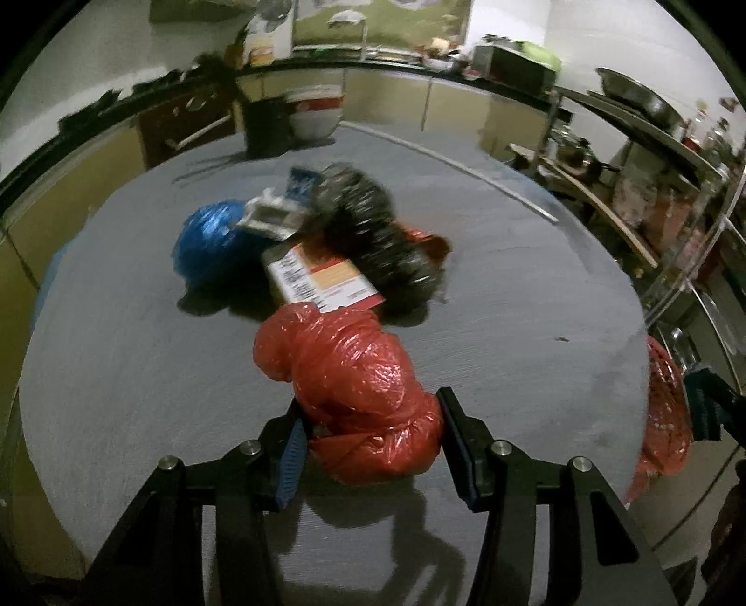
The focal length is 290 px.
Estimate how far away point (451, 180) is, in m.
0.394
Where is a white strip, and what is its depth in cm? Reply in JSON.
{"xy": [527, 203], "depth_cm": 38.1}
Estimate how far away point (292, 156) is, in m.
0.407
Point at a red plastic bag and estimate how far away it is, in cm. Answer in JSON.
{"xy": [350, 373], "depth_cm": 9.4}
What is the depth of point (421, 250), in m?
0.200
